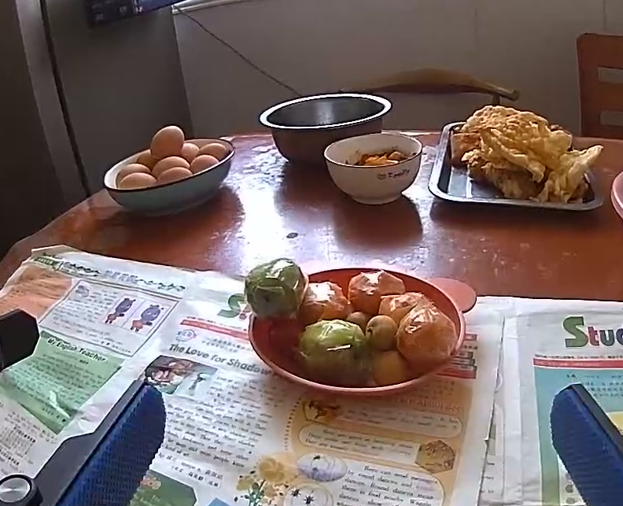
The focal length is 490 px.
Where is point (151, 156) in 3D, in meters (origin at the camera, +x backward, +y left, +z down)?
(-0.654, 0.230, -0.136)

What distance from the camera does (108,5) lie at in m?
0.907

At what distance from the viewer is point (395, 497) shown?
0.245 metres

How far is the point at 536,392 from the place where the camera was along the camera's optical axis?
0.290 m

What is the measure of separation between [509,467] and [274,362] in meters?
0.175

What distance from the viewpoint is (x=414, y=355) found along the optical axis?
0.296 metres

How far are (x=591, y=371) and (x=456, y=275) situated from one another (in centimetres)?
15.8

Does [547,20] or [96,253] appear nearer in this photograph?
[96,253]

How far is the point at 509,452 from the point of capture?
25.6cm

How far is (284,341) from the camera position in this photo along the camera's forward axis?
0.345m

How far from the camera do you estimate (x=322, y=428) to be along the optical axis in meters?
0.296

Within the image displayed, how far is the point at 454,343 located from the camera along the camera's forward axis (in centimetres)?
29.6

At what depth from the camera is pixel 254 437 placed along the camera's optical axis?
294mm

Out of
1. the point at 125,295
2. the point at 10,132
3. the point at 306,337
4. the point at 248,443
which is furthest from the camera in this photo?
the point at 10,132

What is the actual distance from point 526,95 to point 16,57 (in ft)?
4.306

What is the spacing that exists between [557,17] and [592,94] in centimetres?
29.7

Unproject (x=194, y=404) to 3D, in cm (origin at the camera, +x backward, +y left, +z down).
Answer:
(-32.4, 8.4, 10.7)

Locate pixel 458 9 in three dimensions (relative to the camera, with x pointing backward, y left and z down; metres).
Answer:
(-1.177, -0.397, -0.683)

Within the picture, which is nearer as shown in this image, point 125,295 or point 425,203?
point 125,295

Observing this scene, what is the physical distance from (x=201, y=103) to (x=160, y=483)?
135.8 cm

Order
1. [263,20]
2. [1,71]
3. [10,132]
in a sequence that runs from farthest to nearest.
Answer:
1. [263,20]
2. [10,132]
3. [1,71]

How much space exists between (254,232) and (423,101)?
3.170 ft
